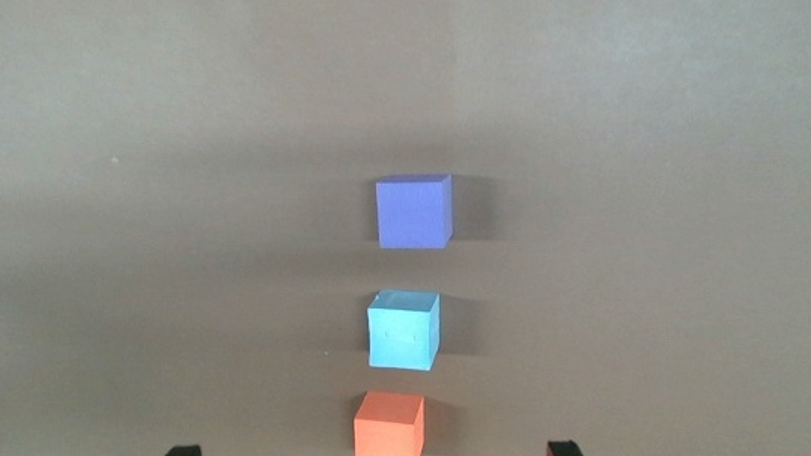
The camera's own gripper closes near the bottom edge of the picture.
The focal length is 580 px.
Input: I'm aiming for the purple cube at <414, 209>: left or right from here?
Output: right
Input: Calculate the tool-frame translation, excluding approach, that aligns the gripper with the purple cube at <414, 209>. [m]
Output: 0.014 to the right and 0.045 up
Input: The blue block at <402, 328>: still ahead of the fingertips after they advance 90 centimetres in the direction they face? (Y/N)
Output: N.
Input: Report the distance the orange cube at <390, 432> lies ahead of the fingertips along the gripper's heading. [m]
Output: 0.405
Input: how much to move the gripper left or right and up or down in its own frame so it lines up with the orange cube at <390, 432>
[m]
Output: 0.010 to the left and 0.183 down
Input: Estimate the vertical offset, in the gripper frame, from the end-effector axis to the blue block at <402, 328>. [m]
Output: 0.068 down
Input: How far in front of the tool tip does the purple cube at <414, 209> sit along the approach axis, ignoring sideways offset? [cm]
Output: 36.6
